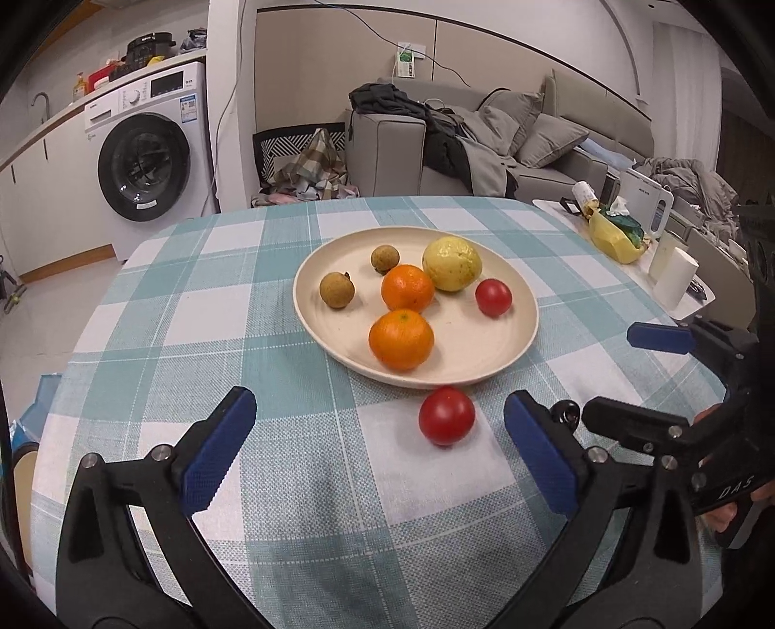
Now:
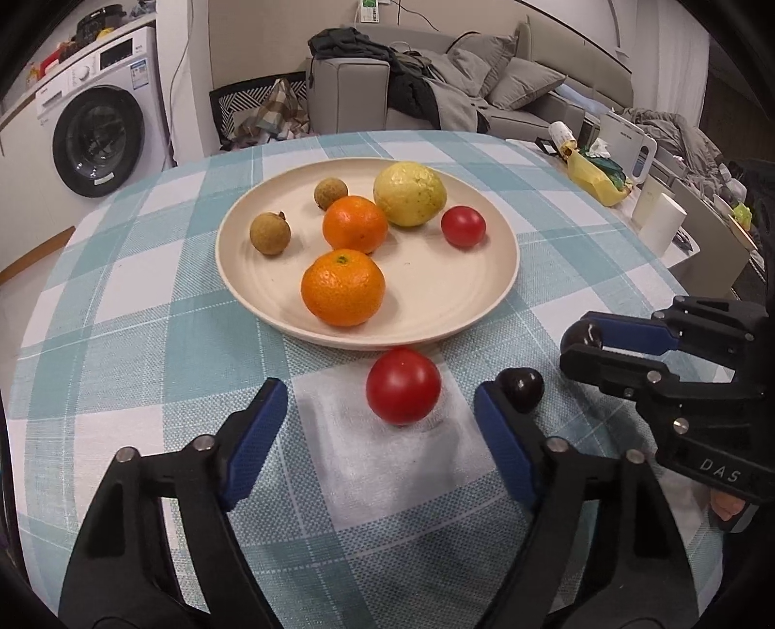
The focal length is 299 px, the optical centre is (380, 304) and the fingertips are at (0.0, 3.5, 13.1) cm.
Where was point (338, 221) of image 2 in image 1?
[396, 287]
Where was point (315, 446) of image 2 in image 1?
[375, 460]
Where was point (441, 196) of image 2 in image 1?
[478, 268]
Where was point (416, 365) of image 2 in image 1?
[458, 401]
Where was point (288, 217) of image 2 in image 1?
[352, 277]
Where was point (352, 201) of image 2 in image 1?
[407, 269]
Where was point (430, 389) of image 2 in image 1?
[467, 420]
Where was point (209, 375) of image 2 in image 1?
[284, 400]
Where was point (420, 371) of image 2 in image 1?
[461, 406]
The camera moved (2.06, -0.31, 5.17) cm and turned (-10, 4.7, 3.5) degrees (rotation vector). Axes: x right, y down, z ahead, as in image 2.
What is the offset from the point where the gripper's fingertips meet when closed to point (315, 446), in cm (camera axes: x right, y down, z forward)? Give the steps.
In image 1: (375, 460)
Lens distortion: too large to triangulate
Estimated depth ≈ 13.9 cm
Right of the camera ≈ -3.3 cm
Down from the camera ≈ 7.3 cm
Offset = (right, down, depth) − fingertips = (-3.3, 7.3, 13.9) − (0.0, 3.5, 13.1) = (-3.3, 3.8, 0.8) cm
Is that point where the fingertips would close? no
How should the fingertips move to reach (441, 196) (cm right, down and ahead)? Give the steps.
In image 1: (478, 268)
Lens distortion: too large to triangulate
Estimated depth ≈ 23.2 cm
Right of the camera ≈ 5.1 cm
Down from the camera ≈ -9.0 cm
Offset = (right, down, depth) − fingertips = (5.1, -9.0, 23.2) − (0.0, 3.5, 13.1) = (5.1, -12.5, 10.1) cm
Is that point where the fingertips would close? no
